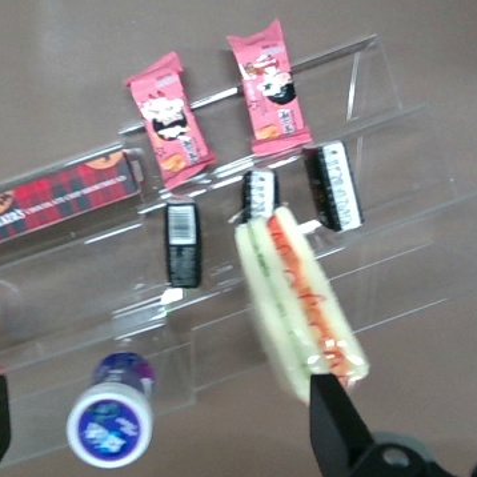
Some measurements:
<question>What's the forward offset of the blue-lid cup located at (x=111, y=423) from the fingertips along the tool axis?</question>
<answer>Approx. 17.7 cm</answer>
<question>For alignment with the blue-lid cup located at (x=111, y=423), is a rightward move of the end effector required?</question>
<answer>Nope</answer>
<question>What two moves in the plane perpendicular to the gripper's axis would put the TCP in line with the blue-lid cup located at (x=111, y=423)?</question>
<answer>Left: 4.9 cm, down: 11.9 cm</answer>
